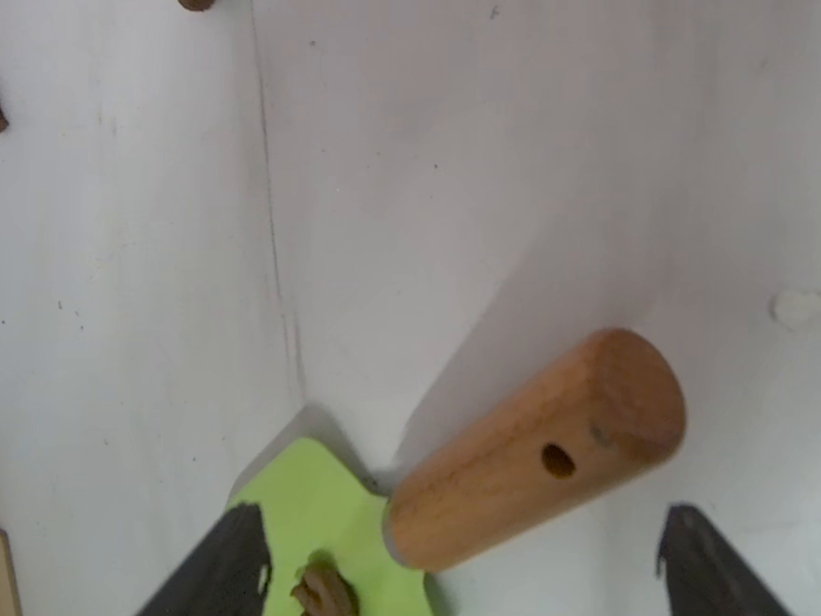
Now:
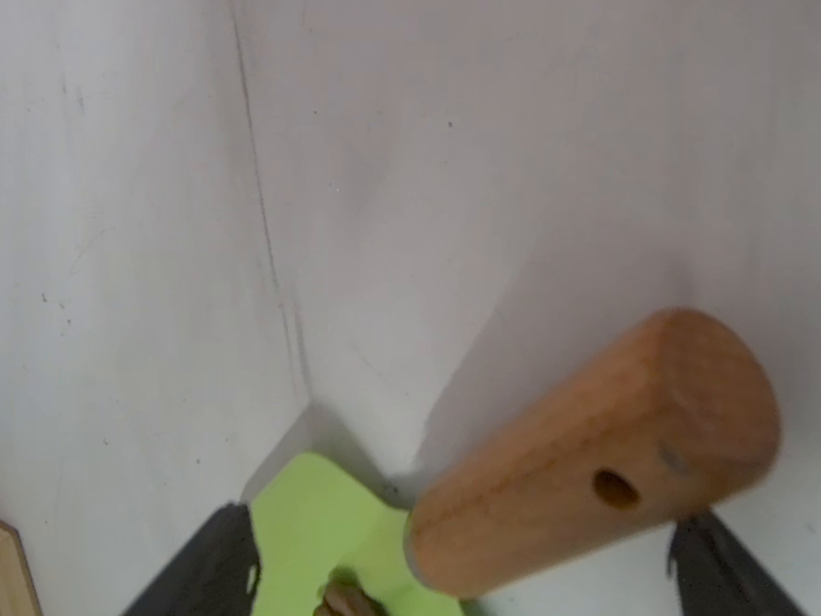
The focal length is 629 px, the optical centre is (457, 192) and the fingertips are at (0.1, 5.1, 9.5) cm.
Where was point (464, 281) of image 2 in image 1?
[444, 298]
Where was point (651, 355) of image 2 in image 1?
[591, 358]
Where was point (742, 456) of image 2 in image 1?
[651, 436]
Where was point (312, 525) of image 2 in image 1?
[301, 513]
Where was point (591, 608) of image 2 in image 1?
[538, 583]
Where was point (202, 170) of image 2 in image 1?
[221, 195]
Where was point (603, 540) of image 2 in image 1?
[549, 511]
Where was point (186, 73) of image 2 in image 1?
[213, 112]
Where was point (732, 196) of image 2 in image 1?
[652, 232]
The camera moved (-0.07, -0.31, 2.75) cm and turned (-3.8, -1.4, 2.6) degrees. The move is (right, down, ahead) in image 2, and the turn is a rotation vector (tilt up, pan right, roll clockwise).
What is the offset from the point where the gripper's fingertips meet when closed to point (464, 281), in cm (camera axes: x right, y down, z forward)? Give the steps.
In image 1: (444, 298)
Lens distortion: small, but non-square pixels can throw off triangulation
Depth ≈ 13.0 cm
Right of the camera = (x - centre x) * depth / focal length = (464 - 457) * 13.0 / 629 = 0.1 cm
Down from the camera = (y - centre y) * depth / focal length = (281 - 192) * 13.0 / 629 = 1.8 cm
From the fingertips = (right, down, depth) - fingertips = (0.1, 1.8, 13.0) - (0.1, 5.1, 9.5) = (0.0, -3.3, 3.5) cm
If I closed now, would that point be between the fingertips? no
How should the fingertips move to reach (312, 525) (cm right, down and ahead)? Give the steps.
In image 1: (301, 513)
Lens distortion: small
Without the rotation = (301, 513) rotated by (3.8, 1.4, -2.6) degrees = (335, 467)
Parallax in y = 467 - 525 = -58 px
Pixels from centre = 467 - 192 = 275 px
Depth = (focal length * move down - pixels from centre * move ahead) / parallax = (629 * (-0.31) - 275 * 2.75) / (-58) = (-194.99 - 756.25) / (-58) = -951.24 / (-58) = 16.4 cm
Right of the camera ≈ -3.8 cm
Down from the camera ≈ 8.1 cm
From the fingertips = (right, down, depth) - fingertips = (-3.8, 8.1, 16.4) - (0.1, 5.1, 9.5) = (-3.9, 3.0, 6.9) cm
If I closed now, would that point be between the fingertips? no
